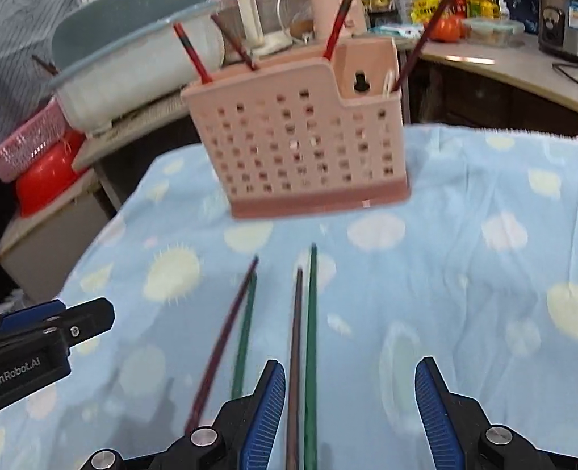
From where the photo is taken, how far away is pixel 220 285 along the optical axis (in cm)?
29.9

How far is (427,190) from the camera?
324 millimetres

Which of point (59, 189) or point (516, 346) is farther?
point (59, 189)

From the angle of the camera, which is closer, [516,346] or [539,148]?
[516,346]

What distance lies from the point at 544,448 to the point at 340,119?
0.274m

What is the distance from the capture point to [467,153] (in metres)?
0.332

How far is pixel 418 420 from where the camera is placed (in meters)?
0.167

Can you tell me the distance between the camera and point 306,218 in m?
0.332

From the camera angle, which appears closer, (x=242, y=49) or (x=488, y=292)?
(x=488, y=292)

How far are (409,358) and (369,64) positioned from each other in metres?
0.255

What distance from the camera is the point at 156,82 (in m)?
0.681

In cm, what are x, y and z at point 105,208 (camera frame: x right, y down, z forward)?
(-41.4, -7.1, 71.8)

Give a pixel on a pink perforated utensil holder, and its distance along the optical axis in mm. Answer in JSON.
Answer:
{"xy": [299, 136], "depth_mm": 294}

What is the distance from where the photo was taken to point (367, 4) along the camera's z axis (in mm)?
955

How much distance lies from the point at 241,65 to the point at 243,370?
27.5cm

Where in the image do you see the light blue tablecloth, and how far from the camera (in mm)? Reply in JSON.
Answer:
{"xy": [545, 253], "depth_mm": 226}

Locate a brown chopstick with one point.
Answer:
[294,389]

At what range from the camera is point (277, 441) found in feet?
0.597

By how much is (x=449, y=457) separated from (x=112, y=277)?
36.3 cm

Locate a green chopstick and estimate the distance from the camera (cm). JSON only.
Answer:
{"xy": [311, 355], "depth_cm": 22.2}

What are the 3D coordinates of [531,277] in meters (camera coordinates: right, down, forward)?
(0.174, 0.026, 0.210)
